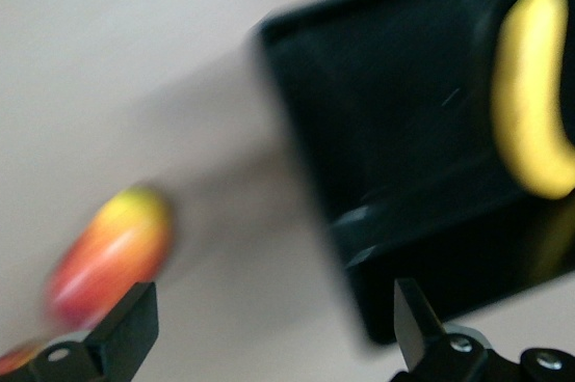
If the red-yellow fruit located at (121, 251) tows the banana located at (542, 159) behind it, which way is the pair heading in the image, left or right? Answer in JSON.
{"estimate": "left"}
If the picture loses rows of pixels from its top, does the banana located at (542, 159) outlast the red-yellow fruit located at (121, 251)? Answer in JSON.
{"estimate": "no"}
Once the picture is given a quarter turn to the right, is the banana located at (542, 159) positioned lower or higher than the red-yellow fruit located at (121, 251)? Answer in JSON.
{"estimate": "lower"}
